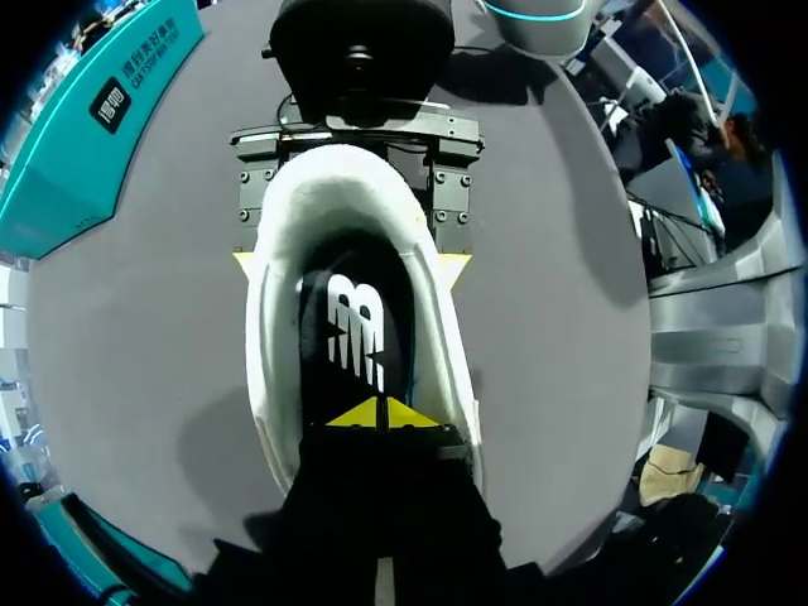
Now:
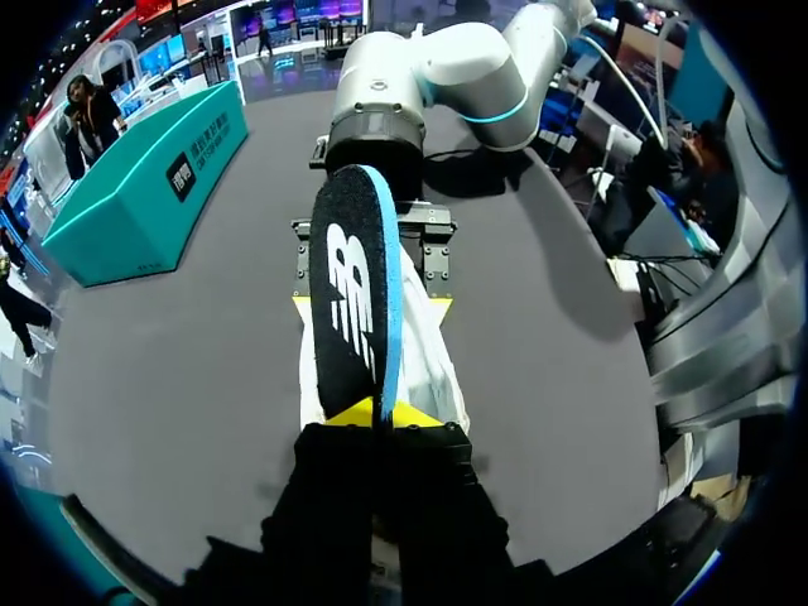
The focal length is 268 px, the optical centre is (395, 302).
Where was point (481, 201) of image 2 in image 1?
[501, 109]
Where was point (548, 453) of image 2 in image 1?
[546, 430]
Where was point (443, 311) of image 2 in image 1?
[457, 270]
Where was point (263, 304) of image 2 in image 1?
[210, 249]
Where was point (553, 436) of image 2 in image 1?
[554, 411]
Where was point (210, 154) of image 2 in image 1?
[150, 67]
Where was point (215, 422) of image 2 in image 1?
[179, 406]
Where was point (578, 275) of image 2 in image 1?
[603, 224]
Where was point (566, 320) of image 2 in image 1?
[586, 277]
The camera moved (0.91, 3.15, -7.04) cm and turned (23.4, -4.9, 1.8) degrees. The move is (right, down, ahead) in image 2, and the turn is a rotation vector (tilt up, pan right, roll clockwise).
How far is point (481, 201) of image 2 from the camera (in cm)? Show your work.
Same point in image 1: (501, 109)
Lens distortion: too large to triangulate
Depth by eye ≈ 33.7 cm
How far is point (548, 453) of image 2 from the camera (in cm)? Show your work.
Same point in image 1: (546, 430)
Lens distortion: too large to triangulate
Depth by eye ≈ 18.8 cm
